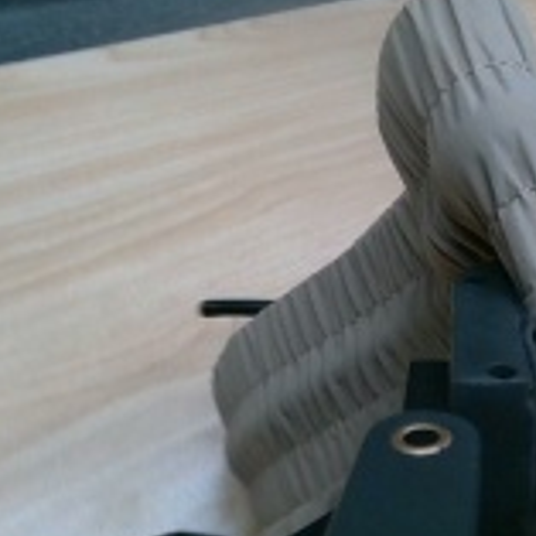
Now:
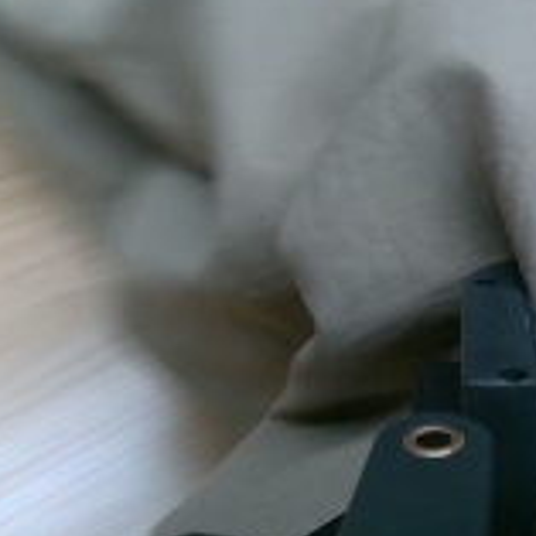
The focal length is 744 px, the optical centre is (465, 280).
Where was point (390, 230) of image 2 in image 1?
out of view
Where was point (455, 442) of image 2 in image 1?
on the gripper
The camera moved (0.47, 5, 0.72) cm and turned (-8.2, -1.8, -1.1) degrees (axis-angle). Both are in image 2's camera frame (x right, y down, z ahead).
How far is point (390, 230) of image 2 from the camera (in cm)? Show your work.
Match in image 1: out of view, so can't triangulate
Estimated depth ≈ 13.2 cm
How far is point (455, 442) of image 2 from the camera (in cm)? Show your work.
Match in image 1: it moves with the camera, so can't triangulate
Estimated depth ≈ 7.2 cm
